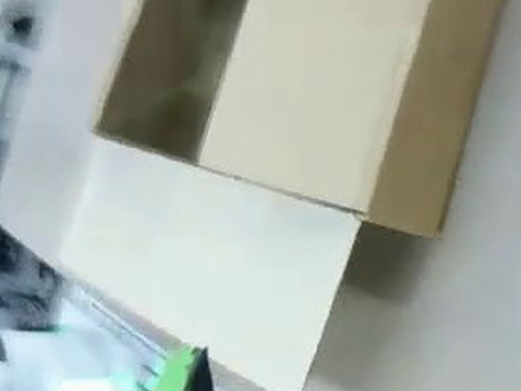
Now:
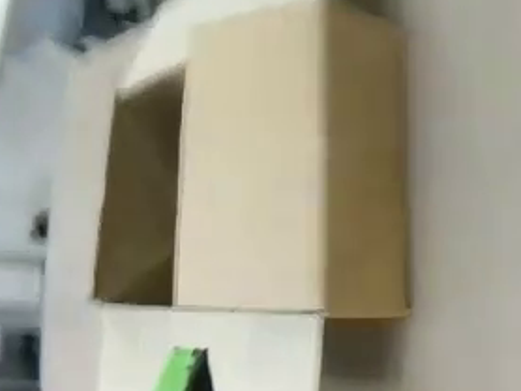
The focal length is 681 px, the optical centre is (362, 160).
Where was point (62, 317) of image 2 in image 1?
[39, 136]
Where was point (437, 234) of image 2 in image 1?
[493, 163]
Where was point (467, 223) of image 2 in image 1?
out of view
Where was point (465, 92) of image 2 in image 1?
out of view
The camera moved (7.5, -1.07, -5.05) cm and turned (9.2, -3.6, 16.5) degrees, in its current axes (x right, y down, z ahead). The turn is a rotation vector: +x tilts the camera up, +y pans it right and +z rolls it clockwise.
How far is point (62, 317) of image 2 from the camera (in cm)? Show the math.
Match in image 1: (39, 136)
Lens distortion: too large to triangulate
Estimated depth ≈ 97.0 cm
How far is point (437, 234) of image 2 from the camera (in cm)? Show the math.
Match in image 1: (493, 163)
Lens distortion: small
Without the rotation = (493, 163) rotated by (-9.2, 3.6, -16.5) degrees = (550, 228)
Disparity in x = 550 − 437 = 113 px
Pixels from centre = 550 − 362 = 188 px
Depth = (focal length × move right − pixels from centre × move ahead) ÷ disparity = (681 × 7.5 − 188 × (-5.05)) ÷ 113 = (5107.5 − (-949.4)) ÷ 113 = 6056.9 ÷ 113 = 53.6 cm
